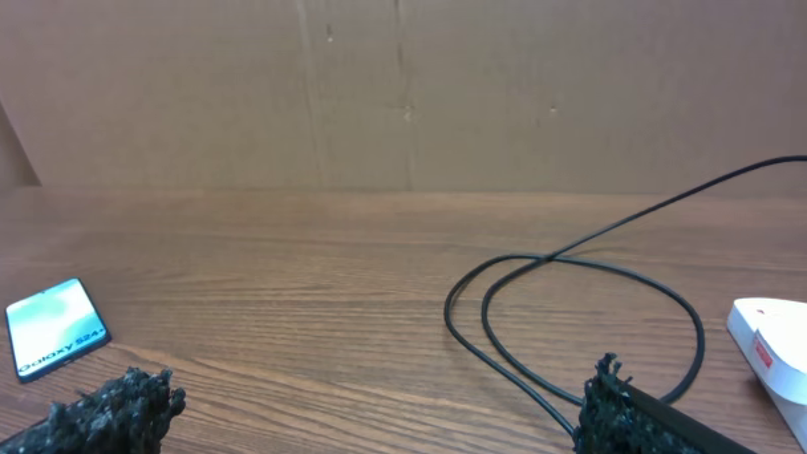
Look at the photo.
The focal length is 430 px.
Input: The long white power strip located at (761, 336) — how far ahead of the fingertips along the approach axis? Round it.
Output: Something like 15 cm.
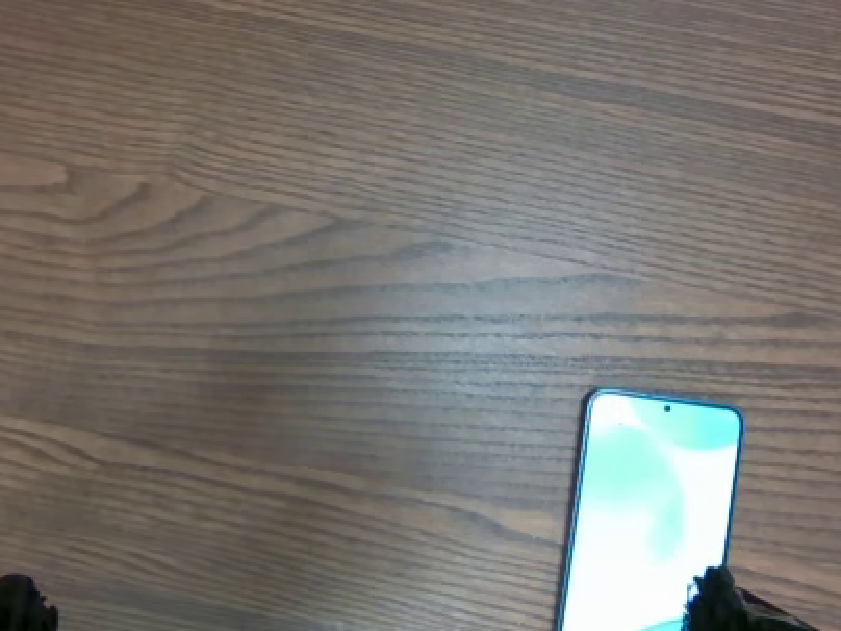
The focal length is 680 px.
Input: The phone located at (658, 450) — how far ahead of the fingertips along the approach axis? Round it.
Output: Something like 20 cm.
